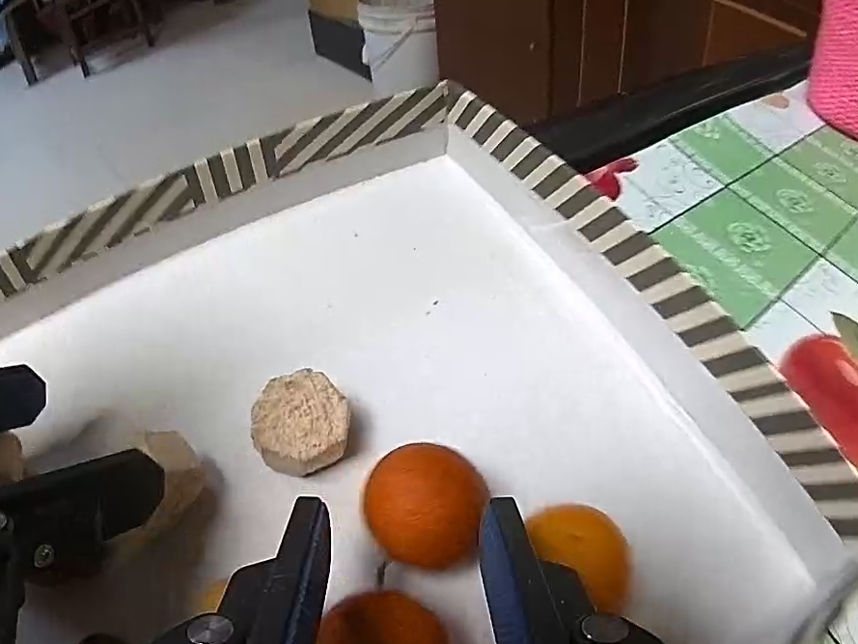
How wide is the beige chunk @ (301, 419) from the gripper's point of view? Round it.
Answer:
Something like 3 centimetres.
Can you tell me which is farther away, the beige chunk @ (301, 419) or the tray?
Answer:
Looks like the tray.
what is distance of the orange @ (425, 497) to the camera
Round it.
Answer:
13 centimetres.
